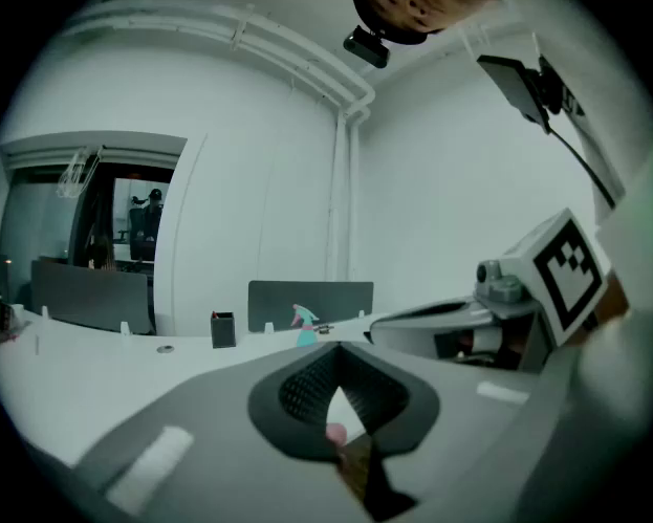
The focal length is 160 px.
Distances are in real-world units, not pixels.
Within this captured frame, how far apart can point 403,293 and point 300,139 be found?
1.453m

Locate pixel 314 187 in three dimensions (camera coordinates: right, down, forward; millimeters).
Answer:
(-94, -590, 1183)

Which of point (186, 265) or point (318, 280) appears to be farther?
point (318, 280)

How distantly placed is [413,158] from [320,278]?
116.8 centimetres

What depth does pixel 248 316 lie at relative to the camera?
0.609m

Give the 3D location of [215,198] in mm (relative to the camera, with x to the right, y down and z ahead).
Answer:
(-634, -357, 766)

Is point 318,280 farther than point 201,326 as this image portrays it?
Yes

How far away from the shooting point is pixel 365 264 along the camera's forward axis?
123.2 centimetres

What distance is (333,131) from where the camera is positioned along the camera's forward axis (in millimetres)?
1382

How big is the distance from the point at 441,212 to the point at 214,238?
1340 mm

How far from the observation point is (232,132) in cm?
81.4

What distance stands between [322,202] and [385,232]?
0.541m

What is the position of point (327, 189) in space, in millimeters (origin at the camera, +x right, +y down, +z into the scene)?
(6, -608, 1257)

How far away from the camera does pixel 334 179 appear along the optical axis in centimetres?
126.9

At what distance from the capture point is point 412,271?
0.945 metres

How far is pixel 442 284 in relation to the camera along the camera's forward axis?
0.788 meters

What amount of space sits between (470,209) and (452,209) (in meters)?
0.107

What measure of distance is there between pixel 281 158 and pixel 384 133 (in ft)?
3.356

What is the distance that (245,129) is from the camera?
0.869 meters

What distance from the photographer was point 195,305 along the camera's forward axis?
672mm

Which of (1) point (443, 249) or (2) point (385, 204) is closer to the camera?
(1) point (443, 249)
